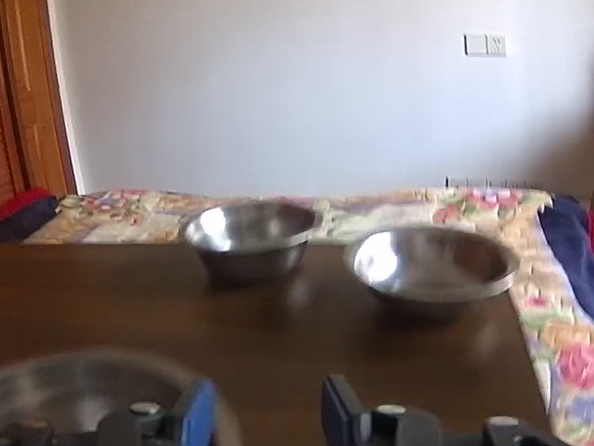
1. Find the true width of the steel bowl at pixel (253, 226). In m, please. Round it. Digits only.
0.11
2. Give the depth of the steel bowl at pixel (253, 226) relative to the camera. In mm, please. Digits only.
465
